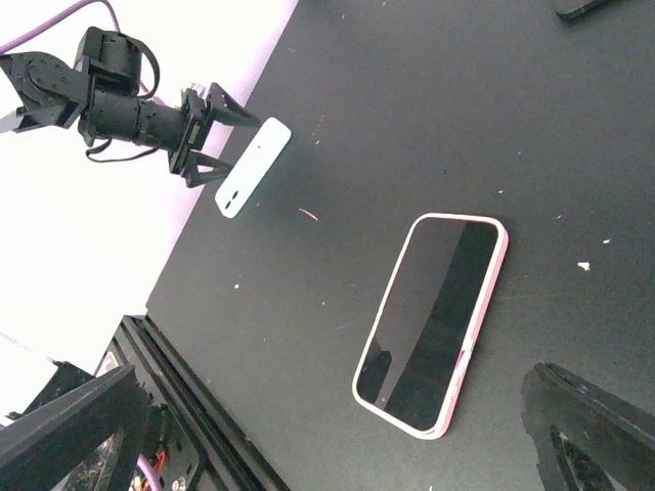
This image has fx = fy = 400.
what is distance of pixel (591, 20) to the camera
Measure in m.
Roughly 0.291 meters.
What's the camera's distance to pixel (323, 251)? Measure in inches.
15.8 inches from the camera.
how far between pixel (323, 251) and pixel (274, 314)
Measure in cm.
Roughly 8.4 centimeters.
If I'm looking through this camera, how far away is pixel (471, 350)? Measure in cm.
Approximately 25.3 centimeters.
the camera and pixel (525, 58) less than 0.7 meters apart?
yes
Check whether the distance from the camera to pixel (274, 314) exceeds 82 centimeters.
no
